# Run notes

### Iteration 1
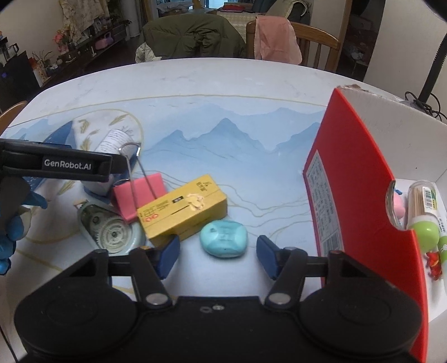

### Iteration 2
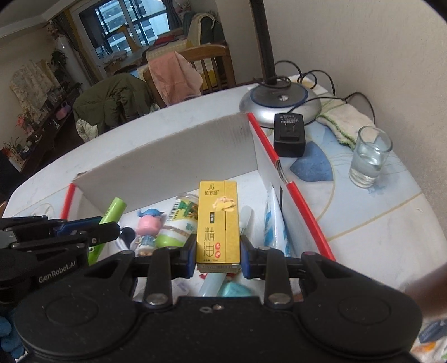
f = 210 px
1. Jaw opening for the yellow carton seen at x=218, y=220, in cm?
2.8 cm
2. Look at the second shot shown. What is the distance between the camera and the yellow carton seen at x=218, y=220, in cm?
14.0 cm
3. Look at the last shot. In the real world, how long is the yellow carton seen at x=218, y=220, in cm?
6.6 cm
